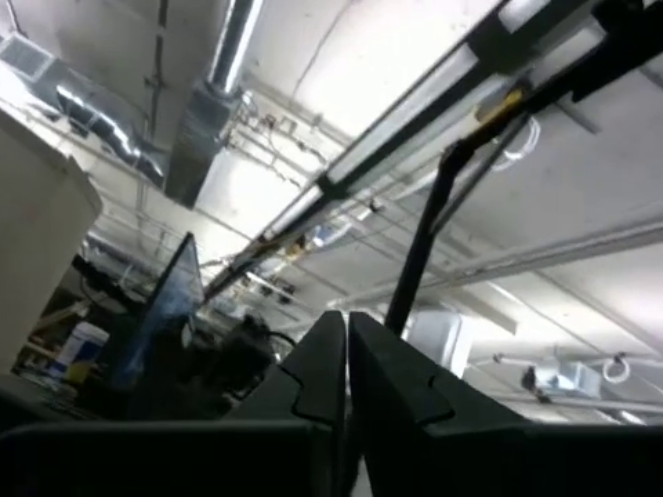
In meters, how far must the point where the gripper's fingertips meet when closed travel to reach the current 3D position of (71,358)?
1.39

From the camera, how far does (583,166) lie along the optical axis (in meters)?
2.30

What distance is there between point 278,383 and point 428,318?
13.068 feet

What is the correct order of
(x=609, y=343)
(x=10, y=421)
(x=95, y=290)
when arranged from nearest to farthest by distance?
(x=10, y=421) → (x=95, y=290) → (x=609, y=343)

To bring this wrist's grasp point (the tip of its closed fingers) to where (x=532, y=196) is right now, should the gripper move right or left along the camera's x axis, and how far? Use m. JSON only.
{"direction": "right", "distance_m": 1.130}

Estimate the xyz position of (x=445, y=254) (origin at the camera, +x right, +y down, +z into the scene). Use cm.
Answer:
(82.7, 4.6, 332.3)

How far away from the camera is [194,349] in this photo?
56.3 cm

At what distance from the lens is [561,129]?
218.3 cm

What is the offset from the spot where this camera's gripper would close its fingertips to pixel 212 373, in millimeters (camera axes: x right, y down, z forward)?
(-144, 126, 404)

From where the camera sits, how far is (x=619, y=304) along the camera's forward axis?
3.05 m

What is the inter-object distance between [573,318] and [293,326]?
8.776 ft

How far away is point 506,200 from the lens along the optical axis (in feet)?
8.84

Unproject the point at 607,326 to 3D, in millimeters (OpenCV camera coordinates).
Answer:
(1977, 562, 3305)

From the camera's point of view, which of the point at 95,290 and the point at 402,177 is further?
the point at 402,177

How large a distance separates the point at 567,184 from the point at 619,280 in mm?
886

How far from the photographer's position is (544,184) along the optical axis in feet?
8.17

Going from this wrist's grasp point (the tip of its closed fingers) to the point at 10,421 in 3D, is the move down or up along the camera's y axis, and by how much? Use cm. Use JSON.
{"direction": "down", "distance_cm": 33.9}

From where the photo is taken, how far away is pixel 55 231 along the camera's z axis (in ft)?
1.38

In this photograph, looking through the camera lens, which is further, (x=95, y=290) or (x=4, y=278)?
(x=95, y=290)

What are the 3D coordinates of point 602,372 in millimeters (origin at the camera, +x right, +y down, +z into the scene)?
(2147, 982, 3638)

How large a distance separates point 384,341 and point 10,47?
342.1 centimetres

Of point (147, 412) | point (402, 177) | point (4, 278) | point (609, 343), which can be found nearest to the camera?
point (4, 278)

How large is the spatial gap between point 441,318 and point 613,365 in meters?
1.34

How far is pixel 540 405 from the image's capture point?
160.68 inches

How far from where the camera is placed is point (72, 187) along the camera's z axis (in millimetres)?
426

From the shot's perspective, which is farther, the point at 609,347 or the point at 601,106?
the point at 609,347

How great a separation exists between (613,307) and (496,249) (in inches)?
34.30
